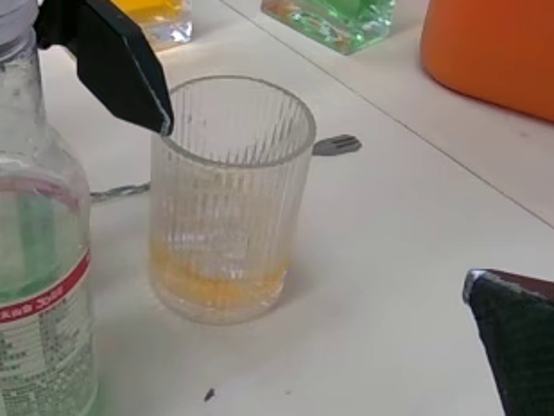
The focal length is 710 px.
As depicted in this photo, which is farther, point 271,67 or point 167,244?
point 271,67

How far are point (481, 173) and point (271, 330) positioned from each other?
19.1 cm

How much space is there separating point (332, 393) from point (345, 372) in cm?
1.4

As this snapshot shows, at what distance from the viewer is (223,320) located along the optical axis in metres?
0.329

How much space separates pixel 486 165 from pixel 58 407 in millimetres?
318

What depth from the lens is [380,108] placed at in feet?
1.623

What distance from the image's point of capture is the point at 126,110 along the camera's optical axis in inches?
8.36

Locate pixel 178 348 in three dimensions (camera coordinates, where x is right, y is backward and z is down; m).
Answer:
(-0.045, -0.313, 0.064)

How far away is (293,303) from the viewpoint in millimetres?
346

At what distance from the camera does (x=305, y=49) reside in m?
0.542

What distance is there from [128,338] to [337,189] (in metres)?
0.163

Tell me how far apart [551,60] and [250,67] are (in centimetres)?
19.3

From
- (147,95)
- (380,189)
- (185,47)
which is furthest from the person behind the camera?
(185,47)

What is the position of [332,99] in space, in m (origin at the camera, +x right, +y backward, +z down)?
(0.036, -0.494, -0.073)

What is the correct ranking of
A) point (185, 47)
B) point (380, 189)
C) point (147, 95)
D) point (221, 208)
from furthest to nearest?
1. point (185, 47)
2. point (380, 189)
3. point (221, 208)
4. point (147, 95)

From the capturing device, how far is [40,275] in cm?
19.3

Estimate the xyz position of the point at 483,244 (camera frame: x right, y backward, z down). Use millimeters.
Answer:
(110, -400, 20)

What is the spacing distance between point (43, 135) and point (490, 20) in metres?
0.358

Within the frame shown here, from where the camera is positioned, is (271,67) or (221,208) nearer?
(221,208)

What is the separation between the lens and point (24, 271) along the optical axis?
18.9cm

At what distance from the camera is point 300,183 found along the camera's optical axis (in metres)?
0.295

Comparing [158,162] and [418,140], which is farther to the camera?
[418,140]

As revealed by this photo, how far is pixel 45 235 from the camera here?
0.189 m
